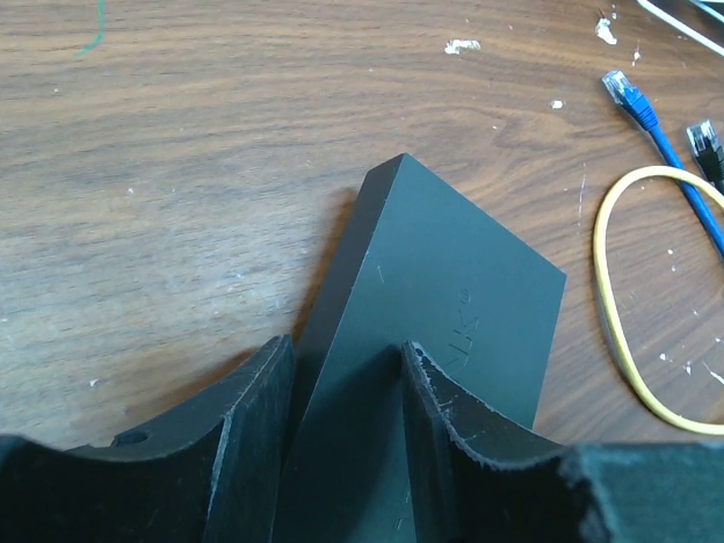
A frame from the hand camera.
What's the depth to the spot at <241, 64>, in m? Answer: About 0.178 m
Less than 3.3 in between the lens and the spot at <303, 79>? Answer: No
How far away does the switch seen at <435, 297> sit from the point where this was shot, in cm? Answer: About 16.1 cm
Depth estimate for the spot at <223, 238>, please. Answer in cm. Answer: About 16.5 cm
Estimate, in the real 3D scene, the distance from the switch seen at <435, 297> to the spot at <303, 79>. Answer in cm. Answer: About 10.6 cm
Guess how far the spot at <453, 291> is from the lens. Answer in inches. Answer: About 6.5 in
